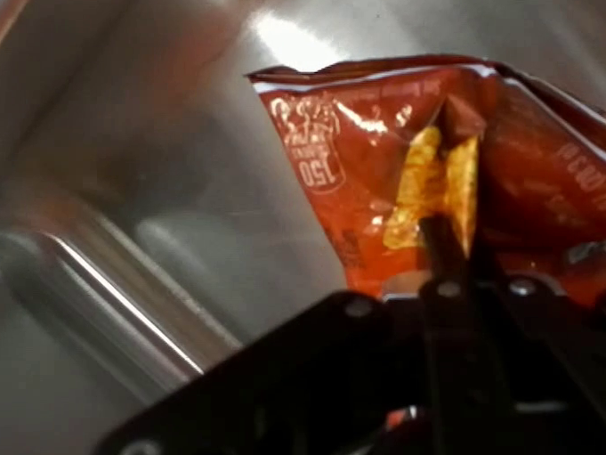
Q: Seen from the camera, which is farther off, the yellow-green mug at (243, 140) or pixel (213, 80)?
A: Not found.
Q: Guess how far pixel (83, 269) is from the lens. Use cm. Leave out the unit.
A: 30.4
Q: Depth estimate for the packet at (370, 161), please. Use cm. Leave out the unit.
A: 15.4
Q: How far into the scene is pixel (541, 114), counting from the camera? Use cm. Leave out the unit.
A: 13.9
